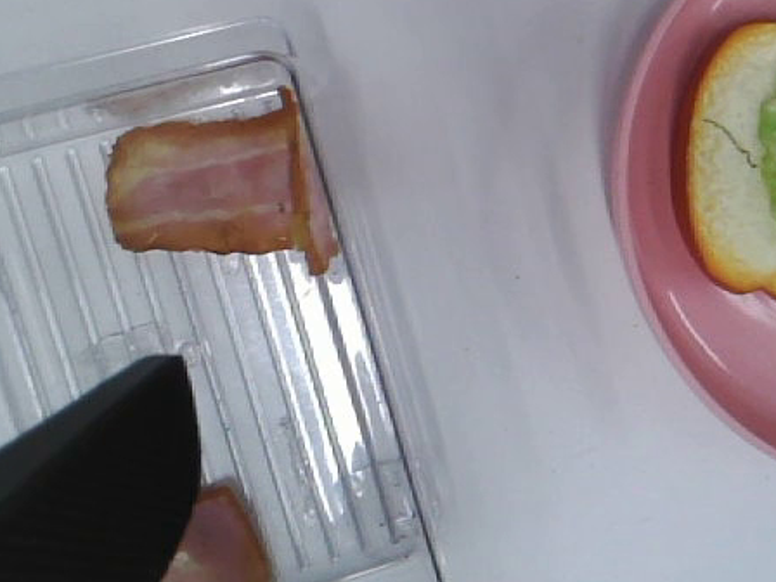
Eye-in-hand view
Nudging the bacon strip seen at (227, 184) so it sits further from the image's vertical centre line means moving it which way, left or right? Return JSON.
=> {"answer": "left"}
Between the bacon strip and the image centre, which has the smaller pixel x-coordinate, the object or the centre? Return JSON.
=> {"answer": "the object"}
